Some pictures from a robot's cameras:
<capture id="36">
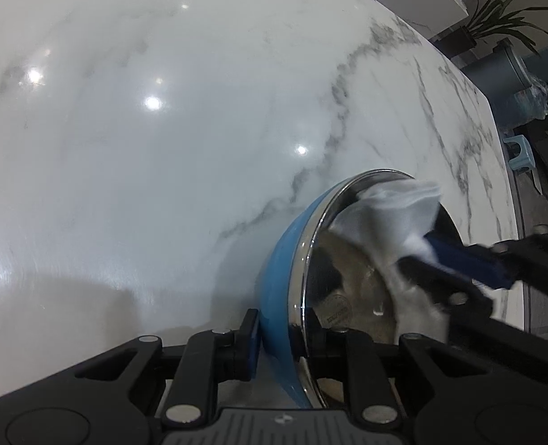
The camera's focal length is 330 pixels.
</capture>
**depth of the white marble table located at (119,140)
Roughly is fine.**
0.16 m

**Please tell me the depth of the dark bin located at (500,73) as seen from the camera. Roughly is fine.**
1.29 m

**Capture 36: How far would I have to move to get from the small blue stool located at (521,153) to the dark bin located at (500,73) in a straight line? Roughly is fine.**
0.65 m

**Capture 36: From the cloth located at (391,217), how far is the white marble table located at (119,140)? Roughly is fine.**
0.14 m

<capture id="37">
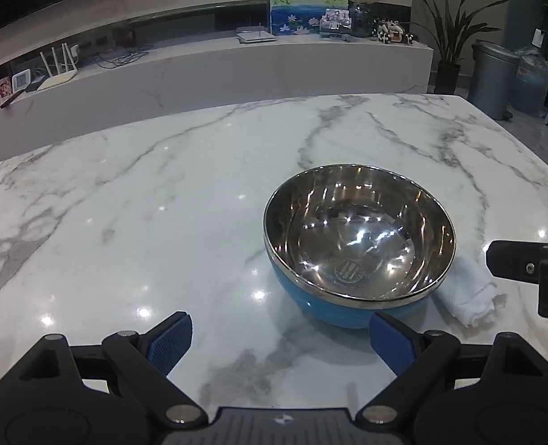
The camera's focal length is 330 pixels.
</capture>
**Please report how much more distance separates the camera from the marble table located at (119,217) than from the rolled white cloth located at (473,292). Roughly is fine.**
0.12 m

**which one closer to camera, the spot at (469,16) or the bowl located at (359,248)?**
the bowl located at (359,248)

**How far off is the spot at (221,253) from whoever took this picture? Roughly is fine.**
0.30 m

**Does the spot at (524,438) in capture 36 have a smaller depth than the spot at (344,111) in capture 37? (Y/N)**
Y

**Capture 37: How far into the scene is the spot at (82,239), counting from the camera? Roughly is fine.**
0.32 m

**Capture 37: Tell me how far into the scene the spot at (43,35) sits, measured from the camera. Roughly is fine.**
1.20 m

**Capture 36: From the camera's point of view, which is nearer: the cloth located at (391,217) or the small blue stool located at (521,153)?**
the cloth

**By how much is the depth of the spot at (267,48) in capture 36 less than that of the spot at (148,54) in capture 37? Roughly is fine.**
1.11 m

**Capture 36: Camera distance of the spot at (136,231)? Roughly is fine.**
0.15 m

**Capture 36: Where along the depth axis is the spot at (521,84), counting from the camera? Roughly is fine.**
1.25 m

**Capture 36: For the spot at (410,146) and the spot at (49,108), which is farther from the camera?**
the spot at (410,146)

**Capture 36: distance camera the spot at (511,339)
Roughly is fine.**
0.10 m

